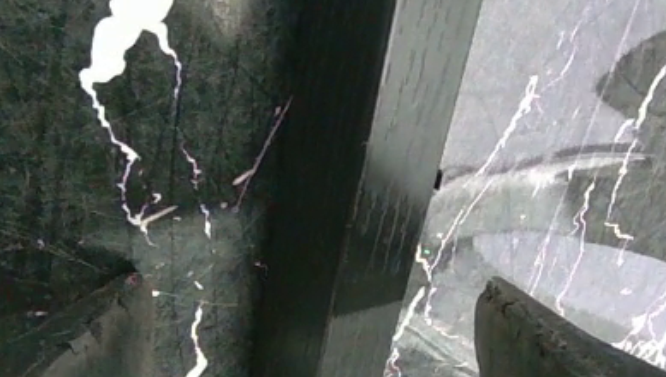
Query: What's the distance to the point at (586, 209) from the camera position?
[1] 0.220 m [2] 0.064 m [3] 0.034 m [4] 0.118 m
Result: [1] 0.220 m
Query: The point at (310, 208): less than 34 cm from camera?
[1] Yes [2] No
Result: [1] Yes
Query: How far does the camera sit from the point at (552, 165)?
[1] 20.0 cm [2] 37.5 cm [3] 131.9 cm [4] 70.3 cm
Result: [1] 20.0 cm
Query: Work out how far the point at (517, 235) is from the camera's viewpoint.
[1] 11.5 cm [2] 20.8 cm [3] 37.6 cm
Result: [2] 20.8 cm
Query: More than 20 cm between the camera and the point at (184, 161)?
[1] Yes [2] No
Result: [2] No
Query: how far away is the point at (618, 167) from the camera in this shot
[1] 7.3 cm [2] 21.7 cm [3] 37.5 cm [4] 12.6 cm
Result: [2] 21.7 cm
